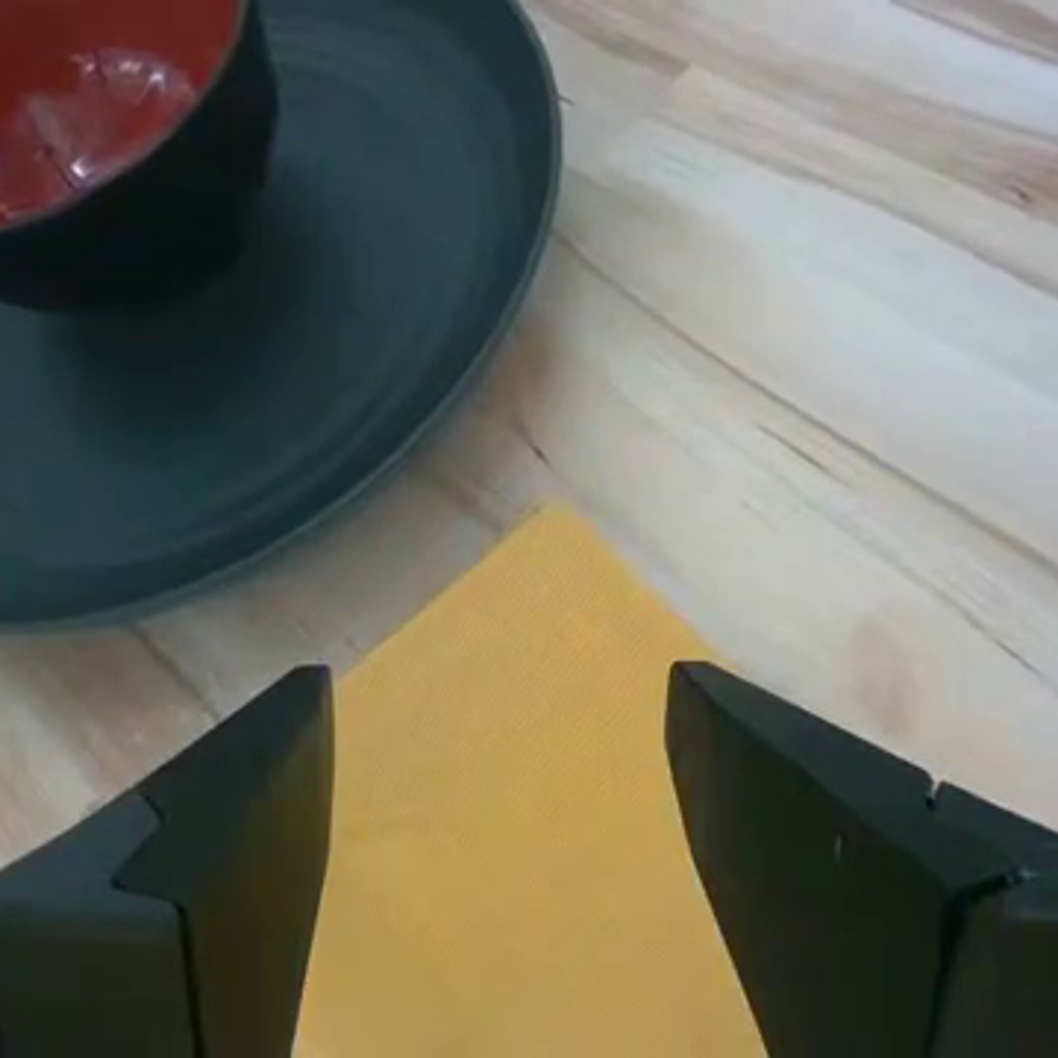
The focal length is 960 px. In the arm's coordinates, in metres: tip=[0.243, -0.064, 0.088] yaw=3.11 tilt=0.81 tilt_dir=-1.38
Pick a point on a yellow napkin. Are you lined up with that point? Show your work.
Yellow napkin: pixel (515, 927)
Spot straight below the gripper: (568, 813)
Error right in the picture ≈ -0.011 m
Error up in the picture ≈ -0.021 m
Picture right, in the arm's axes = (cos(yaw), sin(yaw)) = (cos(3.11), sin(3.11)) = (-1.000, 0.032)
Picture up, in the arm's axes = (-sin(yaw), cos(yaw)) = (-0.032, -1.000)
Move = error right × picture right + error up × picture up = -0.011 × (-1.000, 0.032) + (-0.021) × (-0.032, -1.000) = (0.012, 0.021) m
Goal = tip + move = (0.243, -0.064) + (0.012, 0.021) = (0.255, -0.043) m
Distance to move = √(0.012² + 0.021²) = 0.024 m
Lined up (within 0.02 m)? 0.024 ≥ 0.02, so no
